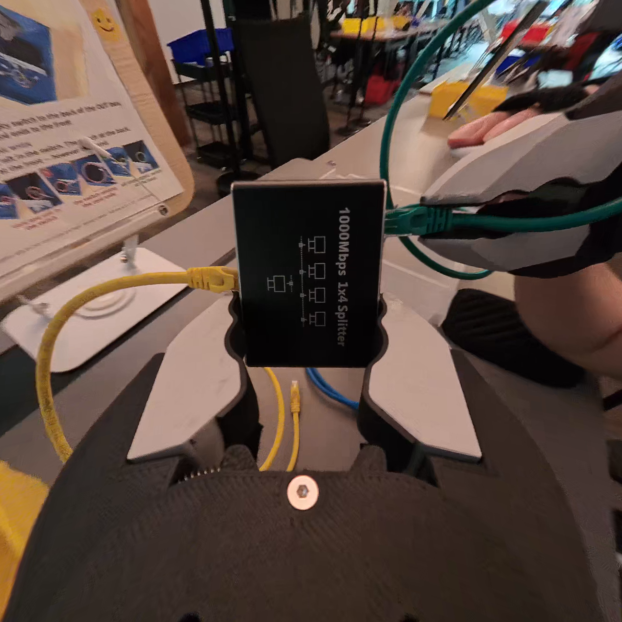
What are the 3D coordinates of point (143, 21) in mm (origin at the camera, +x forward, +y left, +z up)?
(1997, 1278, 2217)

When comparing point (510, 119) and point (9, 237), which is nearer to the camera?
point (510, 119)

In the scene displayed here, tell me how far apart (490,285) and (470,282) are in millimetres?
35

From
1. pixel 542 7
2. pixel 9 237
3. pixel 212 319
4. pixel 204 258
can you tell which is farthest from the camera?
pixel 542 7

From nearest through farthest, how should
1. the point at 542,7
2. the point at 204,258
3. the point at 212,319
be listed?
the point at 212,319 < the point at 204,258 < the point at 542,7

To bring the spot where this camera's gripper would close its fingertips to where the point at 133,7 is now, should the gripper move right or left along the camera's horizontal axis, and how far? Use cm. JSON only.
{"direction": "left", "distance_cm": 130.5}

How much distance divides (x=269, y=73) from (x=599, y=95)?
1.007m

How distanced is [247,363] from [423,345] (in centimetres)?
7.9

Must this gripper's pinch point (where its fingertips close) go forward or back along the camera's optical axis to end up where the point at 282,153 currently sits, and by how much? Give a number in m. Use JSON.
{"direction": "forward", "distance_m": 0.775}

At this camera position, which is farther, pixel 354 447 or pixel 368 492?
pixel 354 447

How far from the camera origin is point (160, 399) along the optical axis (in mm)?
72

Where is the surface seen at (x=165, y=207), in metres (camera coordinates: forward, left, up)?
(0.332, 0.185, 0.132)

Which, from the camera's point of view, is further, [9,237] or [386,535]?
[9,237]

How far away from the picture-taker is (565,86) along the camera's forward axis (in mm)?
118

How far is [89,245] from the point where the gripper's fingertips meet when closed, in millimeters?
279

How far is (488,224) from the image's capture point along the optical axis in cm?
11.5

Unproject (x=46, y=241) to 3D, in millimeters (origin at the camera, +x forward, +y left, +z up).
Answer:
(259, 263, 69)

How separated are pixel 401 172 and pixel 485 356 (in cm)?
68.1

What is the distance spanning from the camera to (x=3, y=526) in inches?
6.44

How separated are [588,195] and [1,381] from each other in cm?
57.7

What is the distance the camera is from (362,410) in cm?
7.7

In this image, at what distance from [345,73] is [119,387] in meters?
5.407

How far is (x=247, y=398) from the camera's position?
77 mm

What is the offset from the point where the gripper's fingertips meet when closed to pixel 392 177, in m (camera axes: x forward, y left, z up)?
(0.656, -0.251, 0.401)

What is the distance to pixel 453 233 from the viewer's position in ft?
0.395

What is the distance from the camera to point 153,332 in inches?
14.91

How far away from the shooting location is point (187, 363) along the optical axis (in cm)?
8.4
